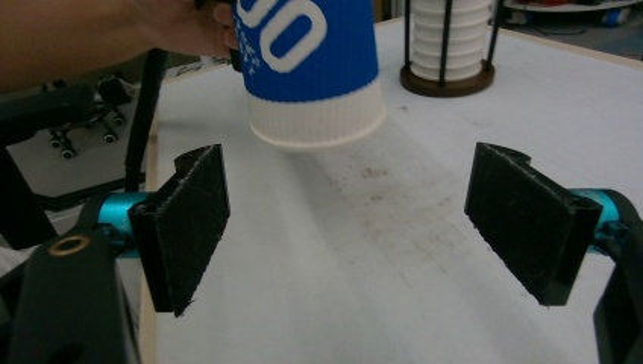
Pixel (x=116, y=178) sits 153.1 centimeters from the camera.
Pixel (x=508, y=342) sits 15.7 centimeters from the camera.
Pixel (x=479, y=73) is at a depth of 36.7 centimeters.
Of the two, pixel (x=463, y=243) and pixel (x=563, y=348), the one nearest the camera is pixel (x=563, y=348).
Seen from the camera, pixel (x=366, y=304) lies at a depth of 18.2 centimeters.
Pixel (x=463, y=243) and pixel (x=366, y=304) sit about 7.4 centimeters from each other.
